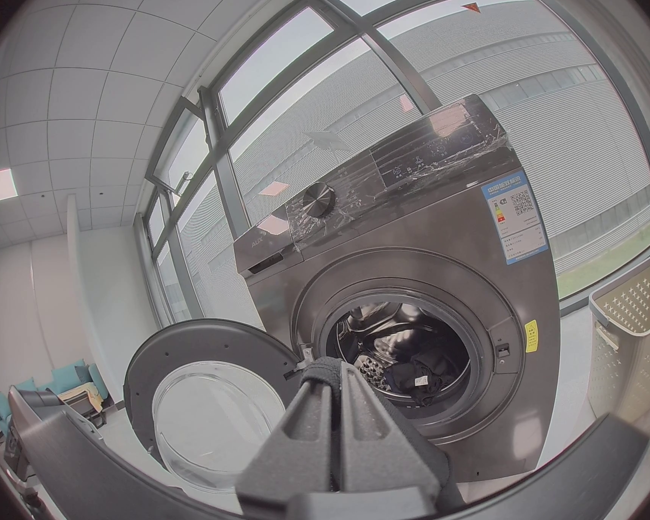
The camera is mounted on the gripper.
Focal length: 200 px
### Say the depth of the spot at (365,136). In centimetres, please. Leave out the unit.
102.6

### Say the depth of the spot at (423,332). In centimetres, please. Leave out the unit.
56.0

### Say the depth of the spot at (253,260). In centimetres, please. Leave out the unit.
43.3

